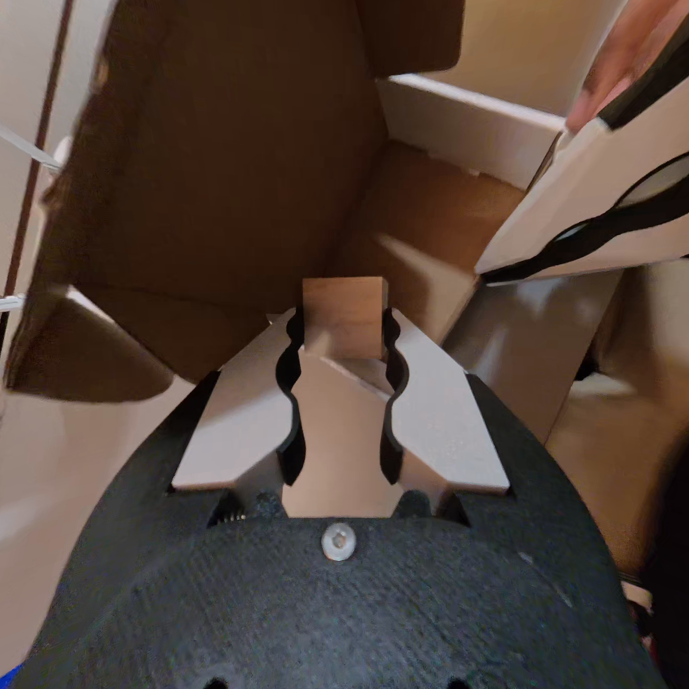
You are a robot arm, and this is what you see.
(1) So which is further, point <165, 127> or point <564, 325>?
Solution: point <564, 325>
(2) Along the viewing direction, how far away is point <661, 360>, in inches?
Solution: 8.3
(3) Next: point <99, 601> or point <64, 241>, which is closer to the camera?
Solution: point <99, 601>
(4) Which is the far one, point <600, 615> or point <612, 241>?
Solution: point <612, 241>
